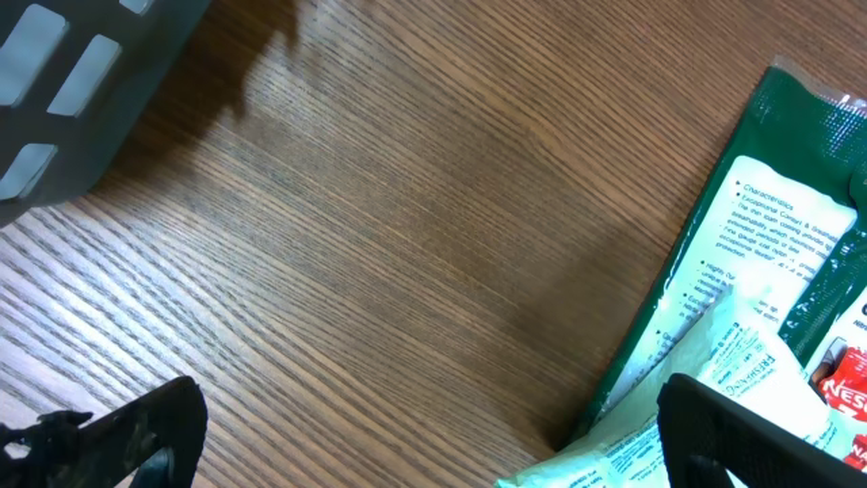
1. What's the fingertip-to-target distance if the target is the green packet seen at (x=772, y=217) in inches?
6.5
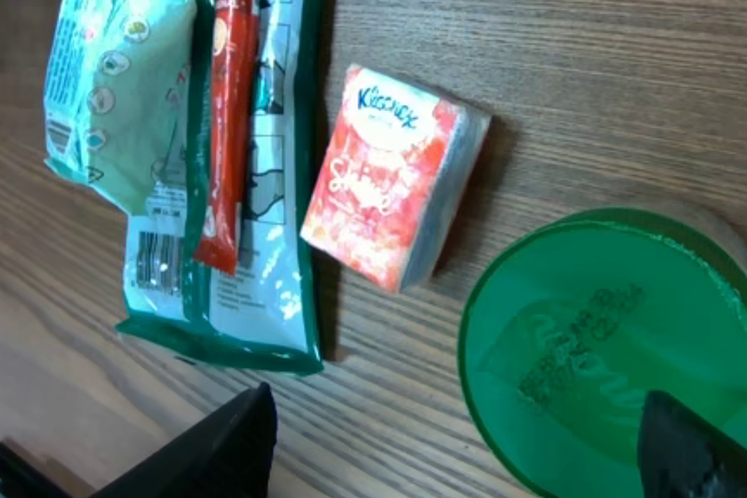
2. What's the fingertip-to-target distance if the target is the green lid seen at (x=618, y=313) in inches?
1.6
